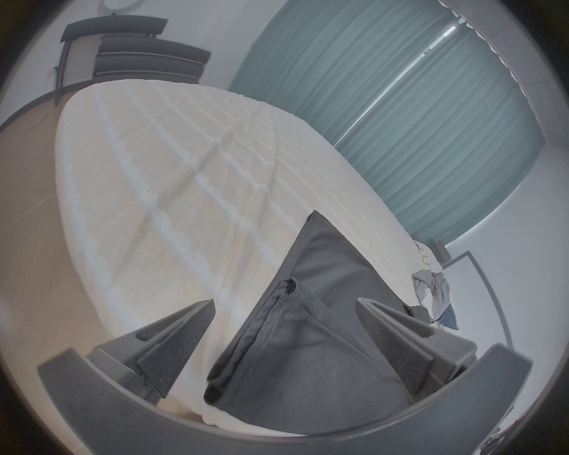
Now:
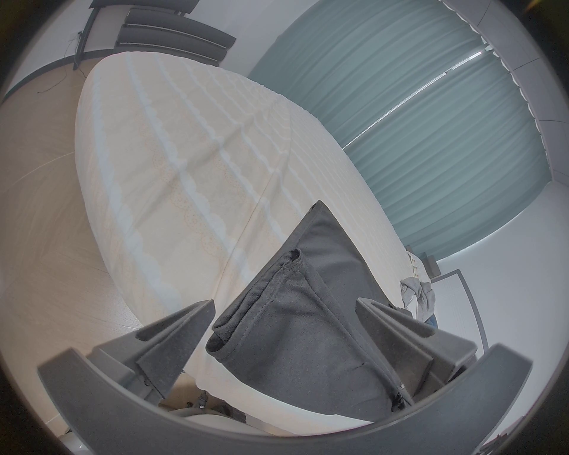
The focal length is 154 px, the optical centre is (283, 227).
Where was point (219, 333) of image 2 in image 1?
[215, 384]
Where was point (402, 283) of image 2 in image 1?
[414, 277]
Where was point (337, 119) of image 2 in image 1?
[325, 117]
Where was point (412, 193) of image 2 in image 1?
[411, 180]
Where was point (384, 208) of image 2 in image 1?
[385, 200]
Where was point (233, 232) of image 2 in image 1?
[218, 269]
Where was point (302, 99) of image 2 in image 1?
[286, 102]
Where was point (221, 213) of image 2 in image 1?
[202, 249]
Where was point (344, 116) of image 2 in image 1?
[330, 113]
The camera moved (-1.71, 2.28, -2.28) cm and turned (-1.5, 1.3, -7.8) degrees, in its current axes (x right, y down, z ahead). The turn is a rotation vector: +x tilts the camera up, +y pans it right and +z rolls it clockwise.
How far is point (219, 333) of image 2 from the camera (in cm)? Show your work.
In image 1: (215, 384)
Lens distortion: too large to triangulate
Estimated depth ≈ 10.2 cm
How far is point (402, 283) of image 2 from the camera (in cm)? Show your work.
In image 1: (414, 277)
Lens distortion: too large to triangulate
Estimated depth ≈ 57.0 cm
